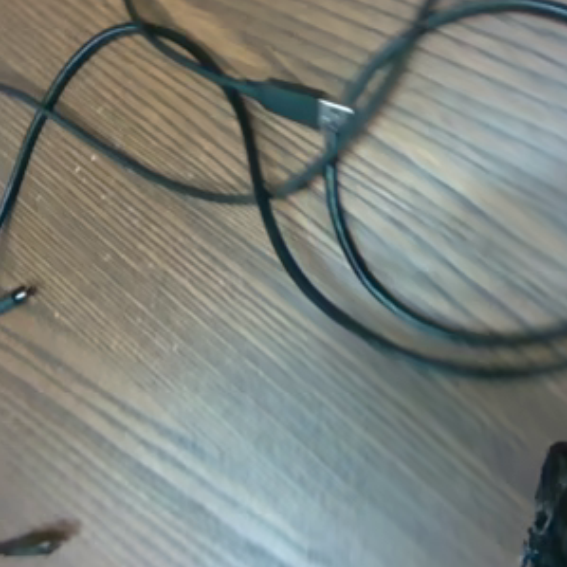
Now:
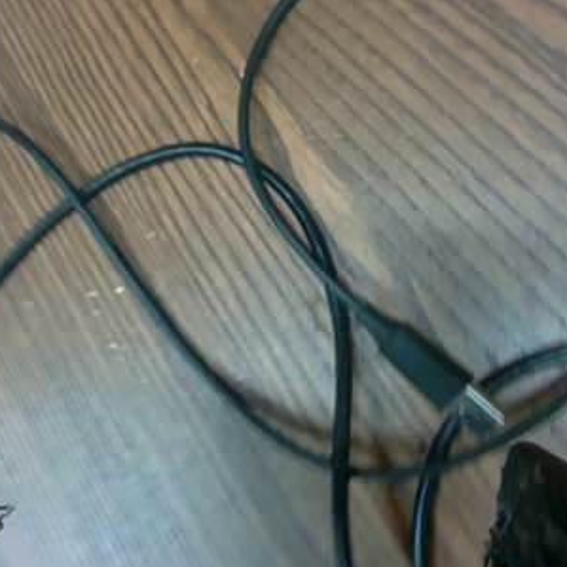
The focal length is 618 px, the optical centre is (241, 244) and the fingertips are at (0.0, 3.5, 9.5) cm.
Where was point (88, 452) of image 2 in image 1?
[112, 277]
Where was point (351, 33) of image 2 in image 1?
out of view
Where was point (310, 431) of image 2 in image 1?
[244, 187]
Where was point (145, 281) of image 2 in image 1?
[107, 143]
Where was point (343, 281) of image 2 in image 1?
[228, 75]
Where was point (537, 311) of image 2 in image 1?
[361, 34]
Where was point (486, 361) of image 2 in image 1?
[340, 84]
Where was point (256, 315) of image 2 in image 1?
[186, 129]
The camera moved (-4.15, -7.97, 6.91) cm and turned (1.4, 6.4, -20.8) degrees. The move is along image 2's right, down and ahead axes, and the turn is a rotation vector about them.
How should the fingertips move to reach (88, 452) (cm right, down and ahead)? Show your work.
Match in image 1: (112, 277)
Lens distortion: small
With the camera's turn undone = (112, 277) rotated by (-1.4, -6.4, 20.8) degrees = (33, 231)
Shift in y = 231 - 452 = -221 px
Pixels from centre = 231 - 244 = -13 px
Depth = (focal length * move down - pixels from centre * move ahead) / shift = (618 * (-7.97) - (-13) * 6.91) / (-221) = (-4925.46 - (-89.83)) / (-221) = -4835.63 / (-221) = 21.9 cm
Right of the camera = (x - centre x) * depth / focal length = (88 - 241) * 21.9 / 618 = -5.4 cm
Down from the camera = (y - centre y) * depth / focal length = (452 - 244) * 21.9 / 618 = 7.4 cm
From the fingertips = (right, down, depth) - fingertips = (-5.4, 7.4, 21.9) - (0.0, 3.5, 9.5) = (-5.4, 3.9, 12.4) cm
Between the fingers? no
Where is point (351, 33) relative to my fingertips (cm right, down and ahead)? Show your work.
Match in image 1: out of view, so can't triangulate
Depth: about 20.8 cm
Right of the camera = (x - centre x) * depth / focal length = (351 - 241) * 20.8 / 618 = 3.7 cm
Down from the camera = (y - centre y) * depth / focal length = (33 - 244) * 20.8 / 618 = -7.1 cm
From the fingertips = (right, down, depth) - fingertips = (3.7, -7.1, 20.8) - (0.0, 3.5, 9.5) = (3.7, -10.6, 11.3) cm
Between the fingers? no
